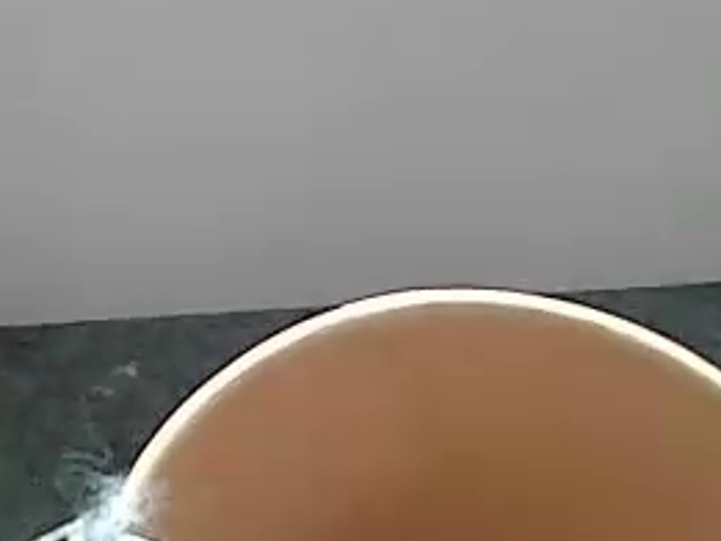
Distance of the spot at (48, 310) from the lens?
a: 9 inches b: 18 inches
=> b: 18 inches
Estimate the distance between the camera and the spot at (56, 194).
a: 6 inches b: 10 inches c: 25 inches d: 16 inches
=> d: 16 inches
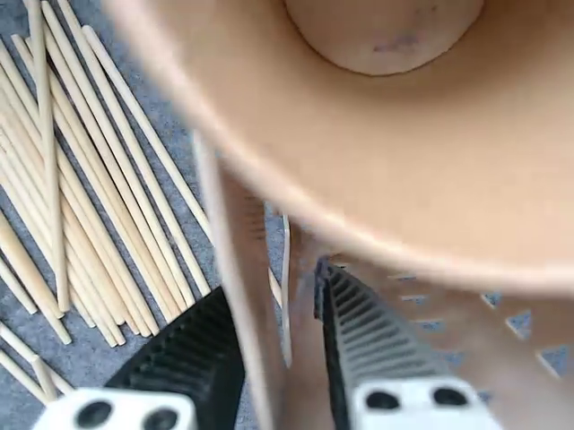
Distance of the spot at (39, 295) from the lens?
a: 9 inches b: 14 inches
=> a: 9 inches
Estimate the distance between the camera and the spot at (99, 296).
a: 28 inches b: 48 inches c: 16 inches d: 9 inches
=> d: 9 inches
